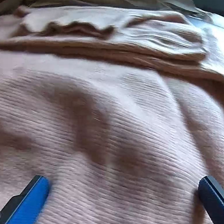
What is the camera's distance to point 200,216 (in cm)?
8.7

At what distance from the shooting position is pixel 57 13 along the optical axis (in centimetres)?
22.6

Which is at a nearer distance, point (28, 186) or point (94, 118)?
point (28, 186)

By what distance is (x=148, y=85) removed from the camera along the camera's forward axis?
0.156 metres

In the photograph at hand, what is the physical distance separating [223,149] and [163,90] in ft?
0.237

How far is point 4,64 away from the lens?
172mm

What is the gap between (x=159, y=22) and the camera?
22.8 centimetres

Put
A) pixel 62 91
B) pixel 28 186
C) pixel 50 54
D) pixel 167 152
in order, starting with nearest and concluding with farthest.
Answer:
1. pixel 28 186
2. pixel 167 152
3. pixel 62 91
4. pixel 50 54

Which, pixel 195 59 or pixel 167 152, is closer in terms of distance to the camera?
pixel 167 152

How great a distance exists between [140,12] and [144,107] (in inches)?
7.03

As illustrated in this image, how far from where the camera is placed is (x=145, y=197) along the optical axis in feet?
0.320

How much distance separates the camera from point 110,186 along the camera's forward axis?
0.103 meters

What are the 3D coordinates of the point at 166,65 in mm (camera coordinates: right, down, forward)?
(55, -47, 170)

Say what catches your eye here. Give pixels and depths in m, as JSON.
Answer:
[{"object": "dusty-pink knitted sweater", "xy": [101, 123], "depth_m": 0.126}]

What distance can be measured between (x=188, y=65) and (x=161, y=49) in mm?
33

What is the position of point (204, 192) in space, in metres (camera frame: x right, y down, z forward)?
(0.056, 0.049, 0.089)

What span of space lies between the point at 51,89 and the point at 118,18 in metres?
0.139

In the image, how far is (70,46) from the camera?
0.186m
